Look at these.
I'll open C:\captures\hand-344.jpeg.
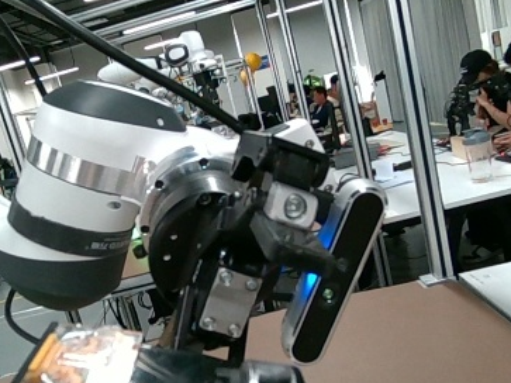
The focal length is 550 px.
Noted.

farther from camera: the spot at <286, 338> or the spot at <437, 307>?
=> the spot at <437, 307>
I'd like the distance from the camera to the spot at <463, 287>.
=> 123 centimetres
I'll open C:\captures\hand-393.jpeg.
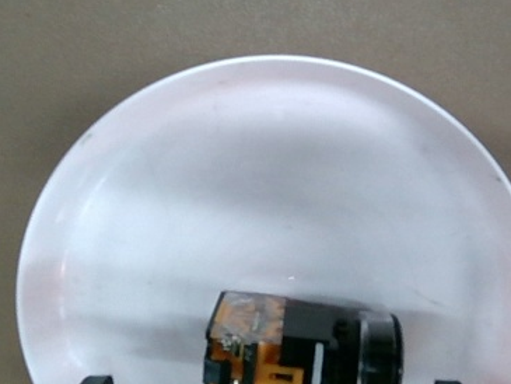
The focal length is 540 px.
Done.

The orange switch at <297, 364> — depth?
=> 17 centimetres
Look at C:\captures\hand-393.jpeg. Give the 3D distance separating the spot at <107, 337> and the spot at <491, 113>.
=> 17 centimetres
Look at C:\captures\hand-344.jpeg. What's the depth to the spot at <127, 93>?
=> 35 centimetres
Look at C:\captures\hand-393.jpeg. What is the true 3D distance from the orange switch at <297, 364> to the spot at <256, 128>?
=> 8 centimetres
